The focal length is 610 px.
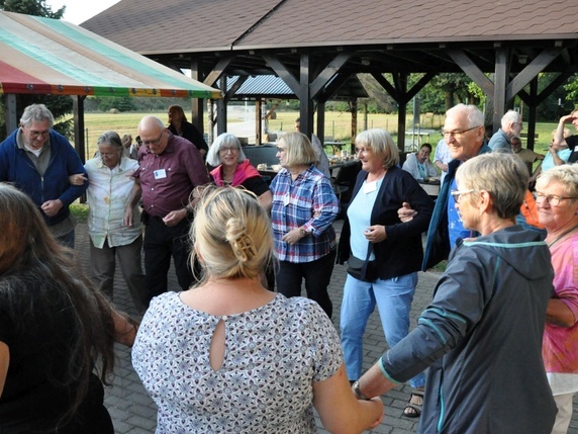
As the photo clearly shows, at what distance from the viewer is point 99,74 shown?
22.4 ft

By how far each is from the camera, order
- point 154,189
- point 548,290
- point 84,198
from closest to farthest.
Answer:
point 548,290, point 154,189, point 84,198

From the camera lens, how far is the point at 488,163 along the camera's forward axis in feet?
6.87

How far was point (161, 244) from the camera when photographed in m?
5.22

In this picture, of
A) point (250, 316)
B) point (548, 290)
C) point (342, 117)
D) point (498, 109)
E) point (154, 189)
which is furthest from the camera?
point (342, 117)

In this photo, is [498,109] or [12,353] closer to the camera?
[12,353]

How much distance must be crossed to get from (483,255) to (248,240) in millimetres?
775

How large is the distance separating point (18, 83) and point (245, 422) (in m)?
4.74

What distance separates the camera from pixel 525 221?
2795 mm

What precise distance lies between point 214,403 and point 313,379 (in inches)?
10.9

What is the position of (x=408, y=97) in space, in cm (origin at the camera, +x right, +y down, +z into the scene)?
(318, -317, 1624)

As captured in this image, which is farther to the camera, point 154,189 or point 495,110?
point 495,110

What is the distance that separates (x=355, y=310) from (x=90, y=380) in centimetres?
218

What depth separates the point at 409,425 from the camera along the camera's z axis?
372cm

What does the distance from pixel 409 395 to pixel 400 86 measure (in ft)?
43.1

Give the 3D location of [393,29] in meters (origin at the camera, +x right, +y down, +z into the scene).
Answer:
(1.51, -2.70, 8.84)

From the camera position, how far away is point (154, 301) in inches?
70.7

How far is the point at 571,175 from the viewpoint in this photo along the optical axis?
8.64ft

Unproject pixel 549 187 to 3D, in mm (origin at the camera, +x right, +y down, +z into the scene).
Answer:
(1125, -127, 2643)

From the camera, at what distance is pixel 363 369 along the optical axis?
4.53m

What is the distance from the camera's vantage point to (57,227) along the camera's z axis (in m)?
5.17

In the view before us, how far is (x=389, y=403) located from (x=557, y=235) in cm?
186

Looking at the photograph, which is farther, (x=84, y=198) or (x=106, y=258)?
(x=84, y=198)
